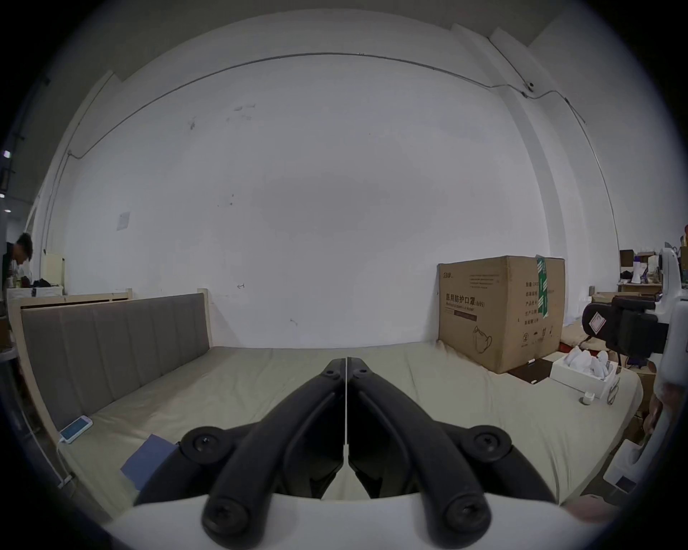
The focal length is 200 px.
Range to point (x=376, y=340)? Looks like 47.9 inches.
Tell me how far it is between point (x=479, y=130) and point (x=264, y=310). I'd say 92.1 inches.
Is point (x=264, y=310) or is point (x=453, y=418) the farther one from the camera? Point (x=264, y=310) is further.
What depth does the camera see point (x=202, y=193) at? That's 45.6 inches.
the depth at point (x=216, y=191)? Approximately 45.9 inches.
How far away does point (x=251, y=164) sit from the point where this was shot? That's 46.7 inches.
